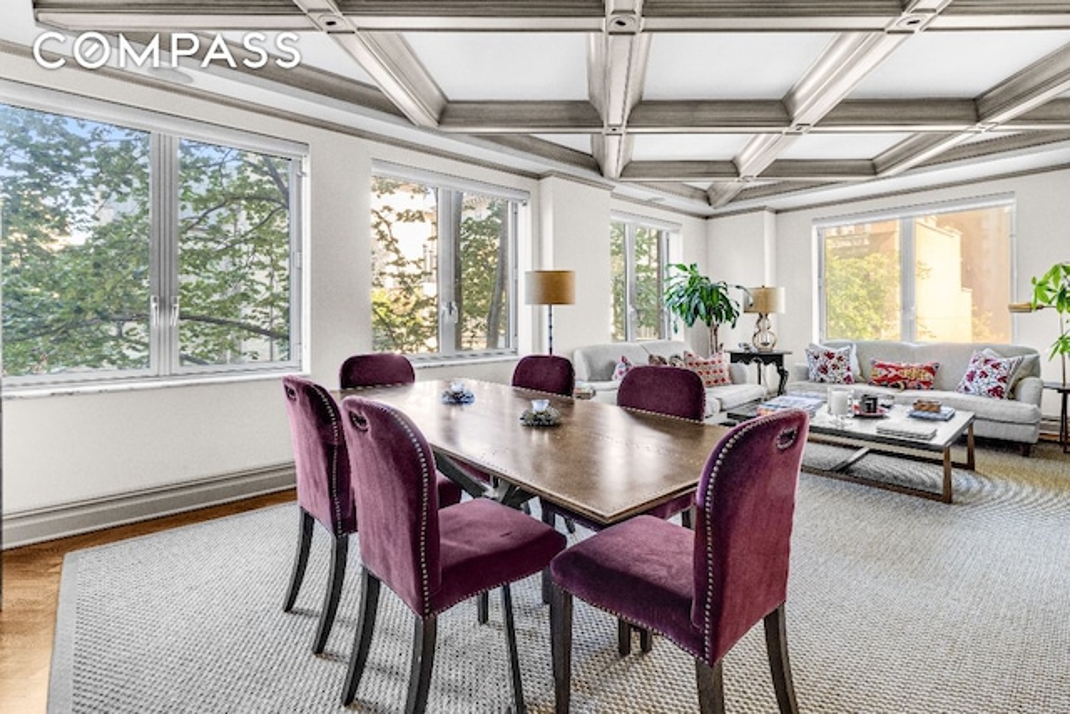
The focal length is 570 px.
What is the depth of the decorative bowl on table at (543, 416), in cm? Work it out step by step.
Edge pixels: (519, 419), (560, 416)
Actual span ~ 15.8 cm
Apparent span = sqrt((560 - 519)**2 + (419 - 416)**2) = 41 px
Distance = focal length * actual span / apparent span = 570 * 15.8 / 41 = 219.7 cm
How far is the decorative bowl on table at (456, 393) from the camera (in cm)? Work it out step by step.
Edge pixels: (441, 396), (474, 396)
Actual span ~ 16.2 cm
Apparent span = 474 - 441 = 33 px
Distance = focal length * actual span / apparent span = 570 * 16.2 / 33 = 279.8 cm
